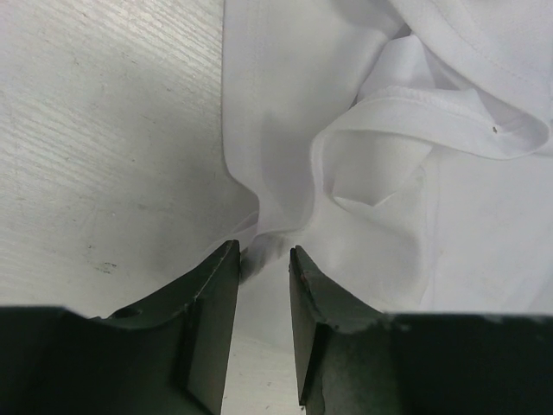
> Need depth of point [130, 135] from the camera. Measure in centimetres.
14.4 centimetres
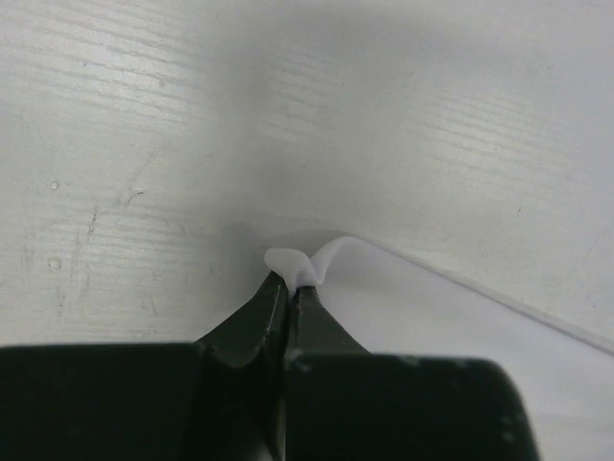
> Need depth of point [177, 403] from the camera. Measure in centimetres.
3.2 centimetres
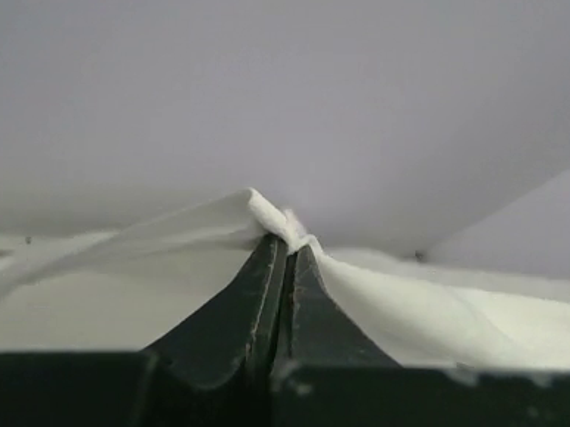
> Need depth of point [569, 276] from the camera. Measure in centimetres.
87.2 centimetres
